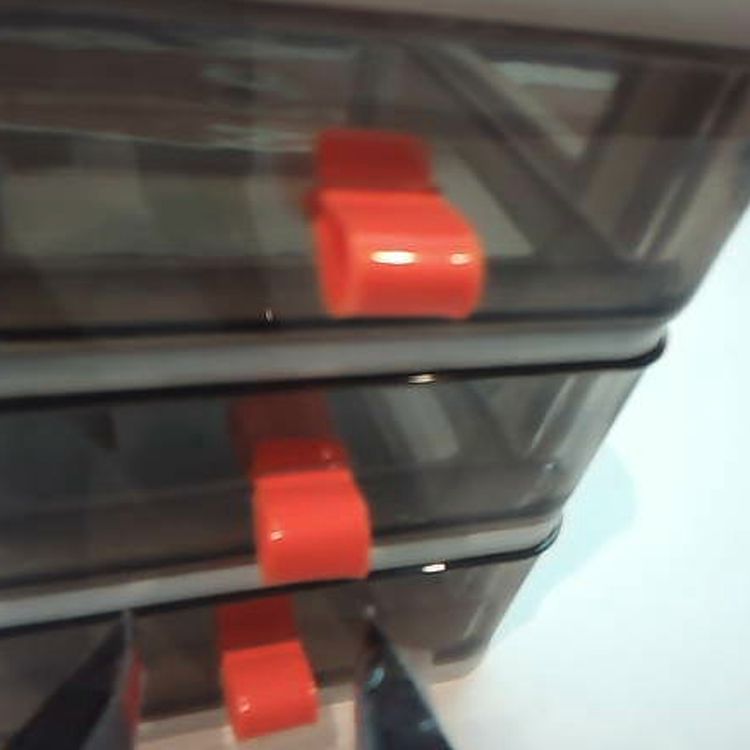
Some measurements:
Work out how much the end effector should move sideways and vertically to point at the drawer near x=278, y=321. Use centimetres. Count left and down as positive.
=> -0.2, -2.9
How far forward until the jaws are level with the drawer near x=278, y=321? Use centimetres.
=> 3.1
